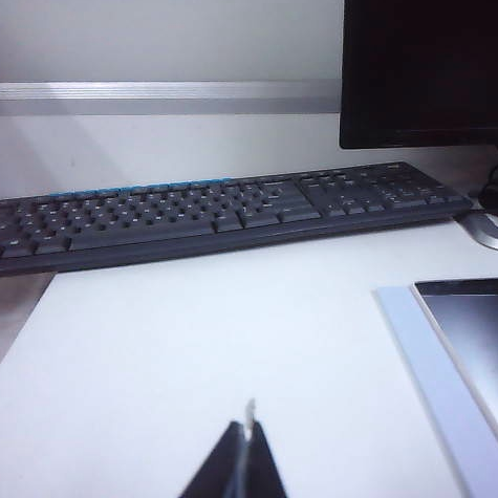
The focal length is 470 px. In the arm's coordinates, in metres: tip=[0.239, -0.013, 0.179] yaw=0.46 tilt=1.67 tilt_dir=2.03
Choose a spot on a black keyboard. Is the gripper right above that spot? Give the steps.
Black keyboard: pixel (213, 210)
Where the gripper would land: below the image
Error right in the image ≈ -0.064 m
Error up in the image ≈ 0.332 m
Image right, in the arm's axes = (cos(yaw), sin(yaw)) = (cos(0.46), sin(0.46)) = (0.896, 0.444)
Image up, in the arm's axes = (-sin(yaw), cos(yaw)) = (-0.444, 0.896)
Move = error right * image right + error up * image up = -0.064 * (0.896, 0.444) + 0.332 * (-0.444, 0.896) = (-0.205, 0.269) m
Target = tip + move = (0.239, -0.013) + (-0.205, 0.269) = (0.034, 0.256) m
Distance to move = sqrt((-0.205)^2 + 0.269^2) = 0.338 m
Lined up (within 0.02 m)? 0.338 >= 0.02, so no
